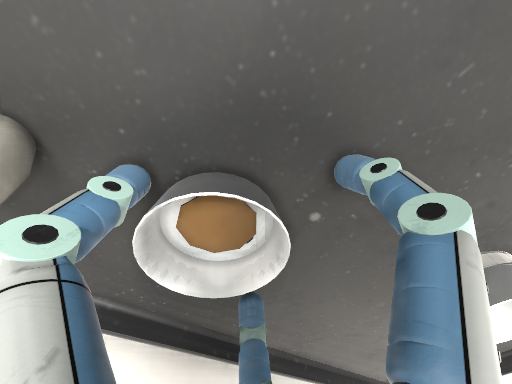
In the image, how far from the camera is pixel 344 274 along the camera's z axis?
7.84 inches

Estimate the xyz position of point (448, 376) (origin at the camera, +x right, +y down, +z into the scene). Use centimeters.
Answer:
(3.4, 3.3, 4.0)

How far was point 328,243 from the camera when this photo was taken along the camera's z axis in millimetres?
174

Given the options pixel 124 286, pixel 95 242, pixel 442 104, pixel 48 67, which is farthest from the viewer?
pixel 124 286

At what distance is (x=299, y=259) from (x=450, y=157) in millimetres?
122

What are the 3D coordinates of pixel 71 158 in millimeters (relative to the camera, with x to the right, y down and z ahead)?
(-100, -18, 121)

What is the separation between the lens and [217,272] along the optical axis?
16.7 centimetres

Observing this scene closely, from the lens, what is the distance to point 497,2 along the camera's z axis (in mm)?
95

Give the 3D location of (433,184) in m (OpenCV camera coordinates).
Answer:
(0.118, -0.005, 0.148)

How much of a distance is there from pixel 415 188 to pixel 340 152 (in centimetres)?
5.8

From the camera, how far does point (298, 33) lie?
96 mm

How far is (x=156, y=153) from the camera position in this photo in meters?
0.122

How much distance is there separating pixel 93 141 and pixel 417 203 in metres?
0.146

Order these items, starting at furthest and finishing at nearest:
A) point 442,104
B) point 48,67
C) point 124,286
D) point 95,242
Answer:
point 124,286 > point 442,104 > point 48,67 > point 95,242

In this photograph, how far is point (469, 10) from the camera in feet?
0.315

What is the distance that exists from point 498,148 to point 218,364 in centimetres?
33.1

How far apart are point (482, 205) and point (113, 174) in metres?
0.237

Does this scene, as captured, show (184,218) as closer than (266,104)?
No

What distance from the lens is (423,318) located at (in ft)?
0.155

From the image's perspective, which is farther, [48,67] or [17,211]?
[17,211]

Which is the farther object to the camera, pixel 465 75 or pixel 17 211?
pixel 17 211

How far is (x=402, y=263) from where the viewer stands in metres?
0.061
